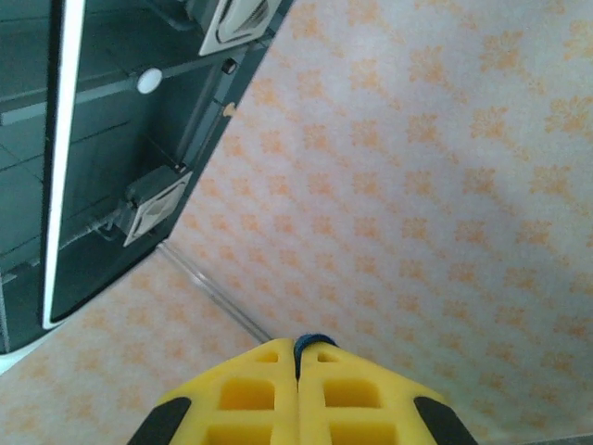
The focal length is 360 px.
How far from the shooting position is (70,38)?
172.7cm

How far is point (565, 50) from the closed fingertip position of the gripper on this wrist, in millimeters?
535

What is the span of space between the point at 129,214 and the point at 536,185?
3.77 m

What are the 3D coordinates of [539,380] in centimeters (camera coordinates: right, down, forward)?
(47.4, 31.9, 71.0)

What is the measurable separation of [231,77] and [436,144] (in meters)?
3.39

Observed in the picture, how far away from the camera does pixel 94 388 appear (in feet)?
2.48

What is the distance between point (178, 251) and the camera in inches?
39.92

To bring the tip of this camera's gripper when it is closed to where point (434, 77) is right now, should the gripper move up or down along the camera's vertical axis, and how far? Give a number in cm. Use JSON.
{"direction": "up", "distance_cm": 24.0}

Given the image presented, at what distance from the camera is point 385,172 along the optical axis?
630 millimetres

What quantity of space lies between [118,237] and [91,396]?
3.34 meters

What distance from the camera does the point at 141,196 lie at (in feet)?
11.91

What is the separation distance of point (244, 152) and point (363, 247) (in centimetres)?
31.2

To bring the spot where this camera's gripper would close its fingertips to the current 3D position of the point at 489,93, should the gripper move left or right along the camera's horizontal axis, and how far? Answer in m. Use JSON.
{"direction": "right", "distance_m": 0.263}

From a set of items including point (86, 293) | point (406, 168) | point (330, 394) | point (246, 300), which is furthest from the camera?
point (86, 293)

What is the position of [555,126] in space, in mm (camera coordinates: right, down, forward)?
(346, -126, 486)

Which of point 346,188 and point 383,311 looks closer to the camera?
point 346,188

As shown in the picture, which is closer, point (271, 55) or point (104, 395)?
point (271, 55)

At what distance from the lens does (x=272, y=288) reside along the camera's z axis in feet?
3.03

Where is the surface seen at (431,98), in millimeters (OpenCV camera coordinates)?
(195, -180, 537)

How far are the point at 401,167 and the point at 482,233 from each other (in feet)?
0.58

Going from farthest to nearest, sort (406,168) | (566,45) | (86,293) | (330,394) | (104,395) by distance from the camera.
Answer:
(86,293)
(104,395)
(406,168)
(566,45)
(330,394)

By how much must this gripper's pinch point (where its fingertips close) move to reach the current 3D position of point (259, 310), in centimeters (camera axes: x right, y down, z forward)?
(-11.1, 21.3, 90.0)

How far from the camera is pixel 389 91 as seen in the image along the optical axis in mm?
559

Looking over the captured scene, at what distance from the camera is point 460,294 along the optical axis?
2.262 feet

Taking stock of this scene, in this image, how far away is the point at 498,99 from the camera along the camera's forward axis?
19.65 inches

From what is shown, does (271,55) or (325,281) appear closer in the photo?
(271,55)
